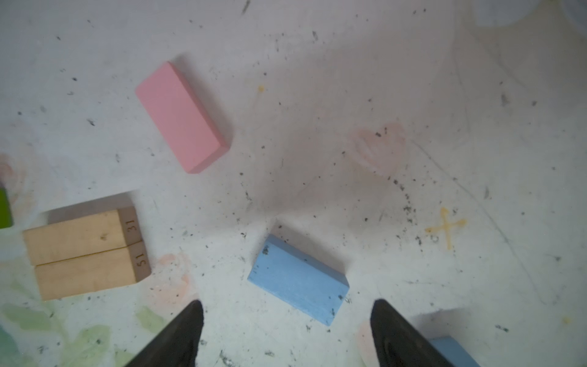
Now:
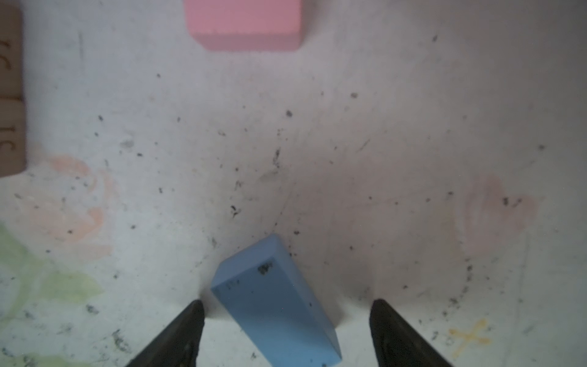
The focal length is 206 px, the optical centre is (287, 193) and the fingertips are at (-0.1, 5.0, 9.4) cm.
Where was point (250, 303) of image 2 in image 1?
[271, 276]
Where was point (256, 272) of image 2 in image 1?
[263, 255]
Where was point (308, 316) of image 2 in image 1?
[308, 267]
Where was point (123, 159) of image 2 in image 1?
[186, 241]
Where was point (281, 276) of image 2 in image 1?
[276, 250]
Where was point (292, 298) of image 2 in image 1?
[290, 260]
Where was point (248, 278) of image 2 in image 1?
[261, 261]
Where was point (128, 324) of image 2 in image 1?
[224, 342]
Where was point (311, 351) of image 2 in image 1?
[325, 290]
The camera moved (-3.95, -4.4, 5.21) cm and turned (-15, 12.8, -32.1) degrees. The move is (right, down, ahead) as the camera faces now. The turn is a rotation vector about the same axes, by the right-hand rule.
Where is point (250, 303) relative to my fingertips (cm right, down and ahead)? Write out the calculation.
Match in image 1: (271, 276)
Lens distortion: small
Without the rotation = (271, 276) rotated by (15, -12.8, 32.1) degrees = (200, 190)
Disparity in y = 190 - 303 = -113 px
Pixels from centre = 190 - 193 = -3 px
Depth = (focal length · move down - pixels from centre · move ahead) / disparity = (206 · (-4.4) - (-3) · 5.21) / (-113) = (-906.4 - (-15.63)) / (-113) = -890.77 / (-113) = 7.9 cm
Right of the camera ≈ -1.4 cm
Down from the camera ≈ 3.9 cm
Offset = (right, down, depth) - fingertips = (-1.4, 3.9, 7.9) - (-0.1, 5.0, 9.4) = (-1.3, -1.1, -1.5) cm
Would the fingertips close on that exact spot? maybe
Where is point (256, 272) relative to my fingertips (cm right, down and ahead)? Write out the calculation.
Match in image 1: (263, 255)
Lens distortion: small
Without the rotation = (263, 255) rotated by (15, -12.8, 32.1) degrees = (202, 168)
Disparity in y = 168 - 272 = -104 px
Pixels from centre = 168 - 193 = -25 px
Depth = (focal length · move down - pixels from centre · move ahead) / disparity = (206 · (-4.4) - (-25) · 5.21) / (-104) = (-906.4 - (-130.25)) / (-104) = -776.15 / (-104) = 7.5 cm
Right of the camera ≈ -1.1 cm
Down from the camera ≈ 2.6 cm
Offset = (right, down, depth) - fingertips = (-1.1, 2.6, 7.5) - (-0.1, 5.0, 9.4) = (-1.0, -2.4, -1.9) cm
Would the fingertips close on that exact spot? no
